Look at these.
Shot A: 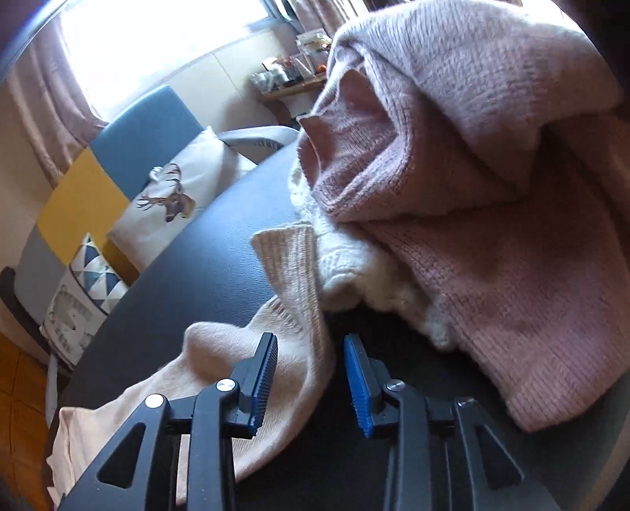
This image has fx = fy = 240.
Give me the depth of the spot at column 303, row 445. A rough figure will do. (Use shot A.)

about 11 cm

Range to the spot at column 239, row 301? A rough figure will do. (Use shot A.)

about 20 cm

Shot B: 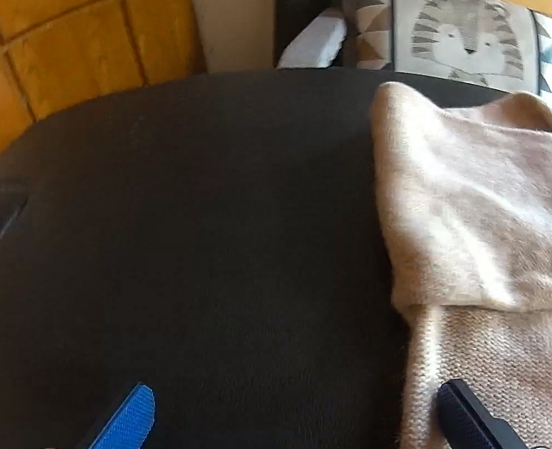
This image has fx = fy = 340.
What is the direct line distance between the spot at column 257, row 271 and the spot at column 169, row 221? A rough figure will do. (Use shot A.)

about 57 cm

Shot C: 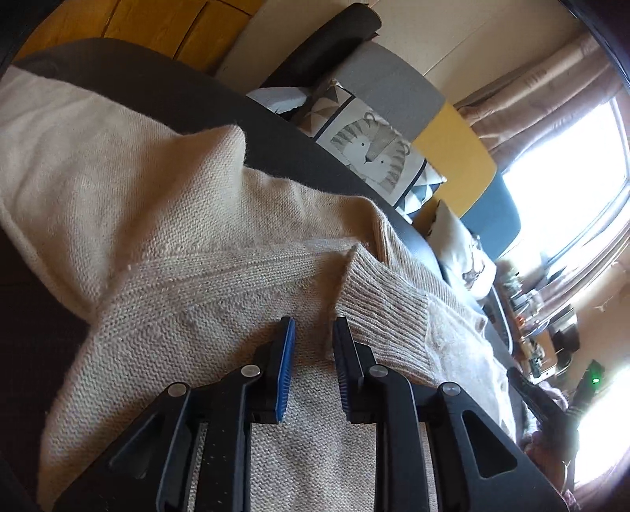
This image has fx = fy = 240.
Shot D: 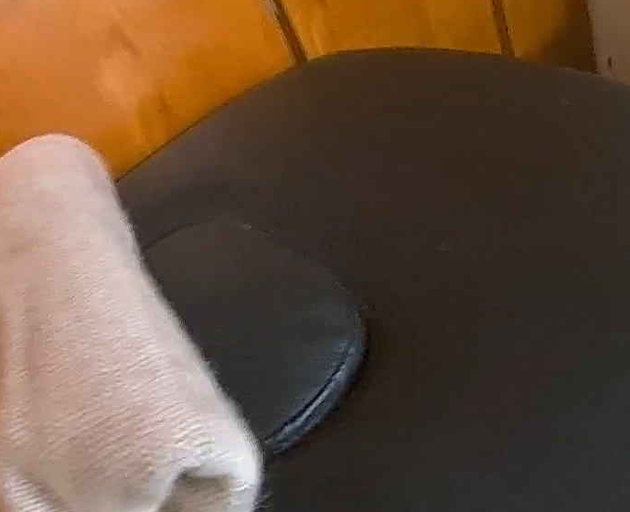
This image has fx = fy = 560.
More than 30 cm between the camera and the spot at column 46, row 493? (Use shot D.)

nope

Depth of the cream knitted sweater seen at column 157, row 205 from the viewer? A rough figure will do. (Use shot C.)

about 10 cm

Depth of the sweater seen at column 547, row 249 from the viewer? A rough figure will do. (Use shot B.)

about 12 cm

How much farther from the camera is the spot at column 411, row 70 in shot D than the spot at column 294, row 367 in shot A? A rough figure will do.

25 cm

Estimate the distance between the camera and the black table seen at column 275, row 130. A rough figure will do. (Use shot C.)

about 26 cm

